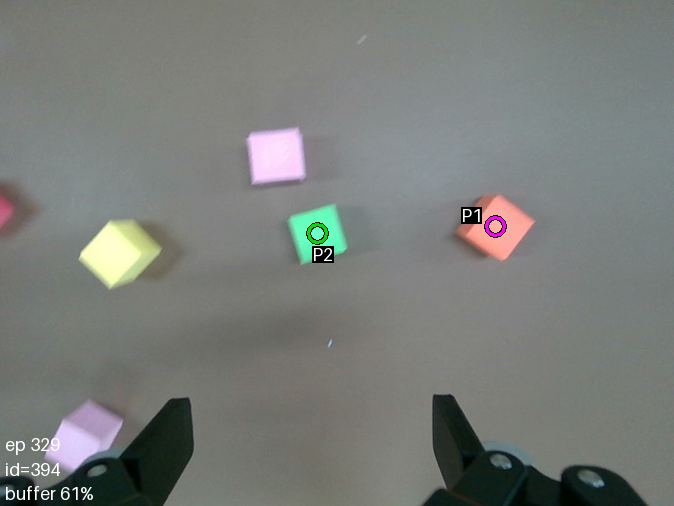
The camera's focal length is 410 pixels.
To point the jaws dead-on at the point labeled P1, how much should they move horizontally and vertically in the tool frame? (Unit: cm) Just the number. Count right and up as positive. (+21.3, +5.4)
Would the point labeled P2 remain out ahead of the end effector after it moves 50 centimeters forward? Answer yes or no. No
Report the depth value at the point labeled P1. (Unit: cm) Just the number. 51.9
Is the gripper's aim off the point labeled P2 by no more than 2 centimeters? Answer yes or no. No
